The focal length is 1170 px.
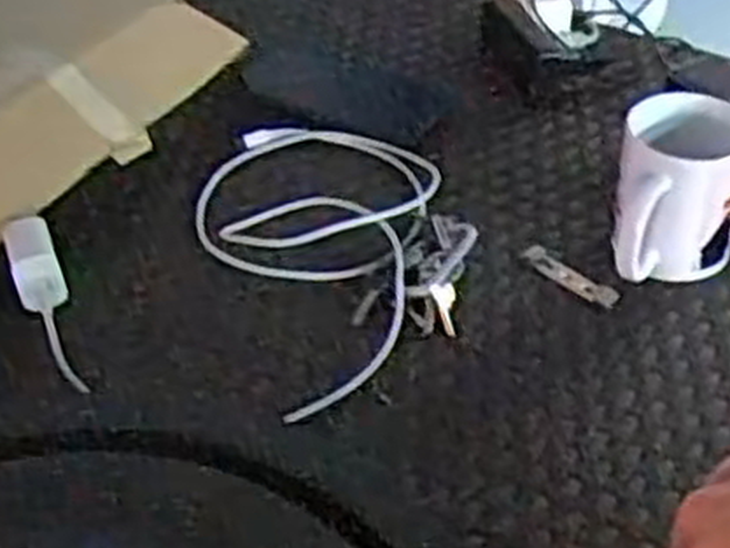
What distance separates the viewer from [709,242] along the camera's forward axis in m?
0.738

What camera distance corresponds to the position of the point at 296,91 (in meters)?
0.885

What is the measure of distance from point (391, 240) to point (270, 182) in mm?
116

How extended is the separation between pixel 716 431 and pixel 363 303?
0.748 feet

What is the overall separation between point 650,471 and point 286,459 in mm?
202

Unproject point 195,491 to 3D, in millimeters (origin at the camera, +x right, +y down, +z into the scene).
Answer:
(-86, 111, 602)

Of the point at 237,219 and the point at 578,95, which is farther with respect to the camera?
the point at 578,95

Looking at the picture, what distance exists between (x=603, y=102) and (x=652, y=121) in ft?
0.499

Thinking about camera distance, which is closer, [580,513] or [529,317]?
[580,513]

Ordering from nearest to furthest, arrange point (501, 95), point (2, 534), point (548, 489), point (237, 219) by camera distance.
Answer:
point (2, 534), point (548, 489), point (237, 219), point (501, 95)

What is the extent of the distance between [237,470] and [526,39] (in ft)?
1.528

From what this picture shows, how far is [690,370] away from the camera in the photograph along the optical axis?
0.704m

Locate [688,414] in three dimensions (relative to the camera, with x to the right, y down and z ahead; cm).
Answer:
(19.0, 8.2, 67.7)

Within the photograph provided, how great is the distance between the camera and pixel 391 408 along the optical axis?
672 mm

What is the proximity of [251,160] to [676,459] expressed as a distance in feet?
1.225

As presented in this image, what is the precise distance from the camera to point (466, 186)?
2.687ft

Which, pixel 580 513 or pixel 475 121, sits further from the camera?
pixel 475 121

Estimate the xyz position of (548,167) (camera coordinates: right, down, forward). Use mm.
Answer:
(133, -78, 840)

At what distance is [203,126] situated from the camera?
84.5 cm

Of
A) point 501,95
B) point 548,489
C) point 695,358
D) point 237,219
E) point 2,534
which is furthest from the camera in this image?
point 501,95

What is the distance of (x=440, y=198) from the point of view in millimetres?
803

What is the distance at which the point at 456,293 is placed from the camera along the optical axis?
744 millimetres

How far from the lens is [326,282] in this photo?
0.750 m
